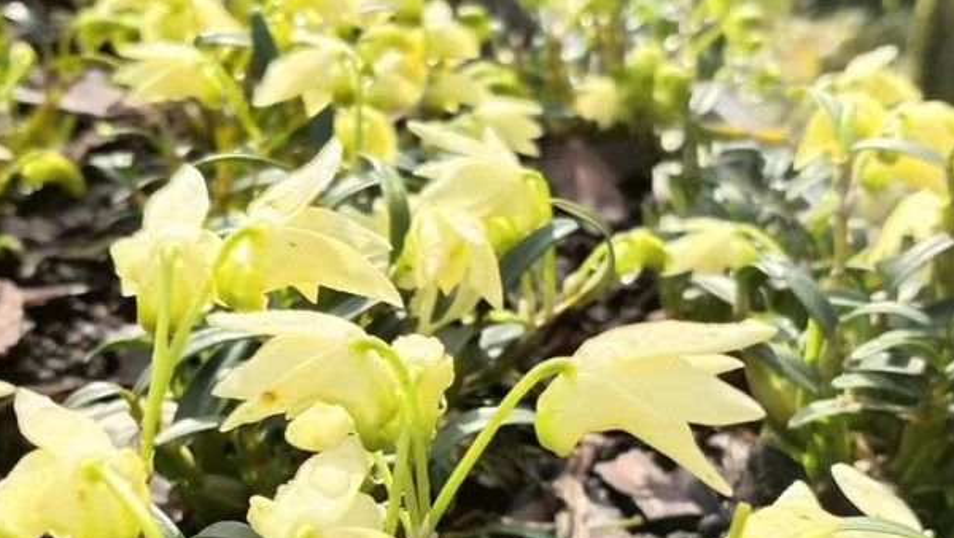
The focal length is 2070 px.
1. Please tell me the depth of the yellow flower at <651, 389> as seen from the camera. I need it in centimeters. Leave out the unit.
32.3
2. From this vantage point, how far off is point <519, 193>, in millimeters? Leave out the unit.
445
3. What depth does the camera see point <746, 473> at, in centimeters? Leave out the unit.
49.2
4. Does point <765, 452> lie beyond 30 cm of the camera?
yes
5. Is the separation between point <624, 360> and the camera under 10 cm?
no
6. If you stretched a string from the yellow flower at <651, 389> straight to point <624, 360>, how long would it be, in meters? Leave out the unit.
0.006
